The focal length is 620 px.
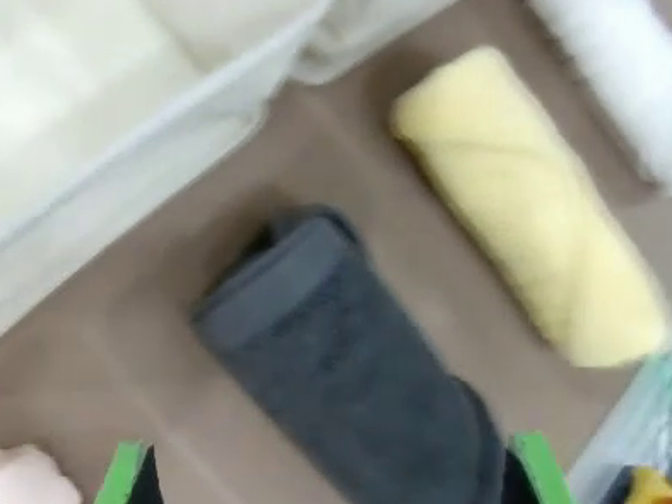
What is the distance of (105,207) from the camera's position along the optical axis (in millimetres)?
279

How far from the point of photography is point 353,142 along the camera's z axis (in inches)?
15.17

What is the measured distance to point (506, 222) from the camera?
0.355 metres

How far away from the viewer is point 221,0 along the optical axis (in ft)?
0.963

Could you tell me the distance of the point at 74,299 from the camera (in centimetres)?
30.7

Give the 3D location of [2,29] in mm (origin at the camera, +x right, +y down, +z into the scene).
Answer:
(-192, -132, 310)

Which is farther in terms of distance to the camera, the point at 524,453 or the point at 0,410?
the point at 0,410

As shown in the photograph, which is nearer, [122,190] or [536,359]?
[122,190]

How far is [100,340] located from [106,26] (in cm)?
18.2

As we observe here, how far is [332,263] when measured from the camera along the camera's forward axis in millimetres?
287

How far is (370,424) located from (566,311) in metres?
0.152

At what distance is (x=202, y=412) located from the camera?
0.322m

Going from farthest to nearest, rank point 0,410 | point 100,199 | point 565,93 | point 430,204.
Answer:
point 565,93
point 430,204
point 0,410
point 100,199

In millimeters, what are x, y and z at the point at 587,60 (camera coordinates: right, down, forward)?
(191, -147, 433)

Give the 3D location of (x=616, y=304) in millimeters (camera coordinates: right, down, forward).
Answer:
(173, 31, 356)

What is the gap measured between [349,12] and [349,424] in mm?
206

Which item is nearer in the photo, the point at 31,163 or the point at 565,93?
the point at 31,163

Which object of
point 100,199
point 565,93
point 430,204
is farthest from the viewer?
point 565,93

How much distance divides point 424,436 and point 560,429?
0.170m

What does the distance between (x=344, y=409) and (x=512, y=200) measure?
0.516ft

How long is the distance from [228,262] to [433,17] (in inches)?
9.26

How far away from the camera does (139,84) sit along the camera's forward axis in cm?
33.5

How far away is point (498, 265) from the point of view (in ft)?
1.263
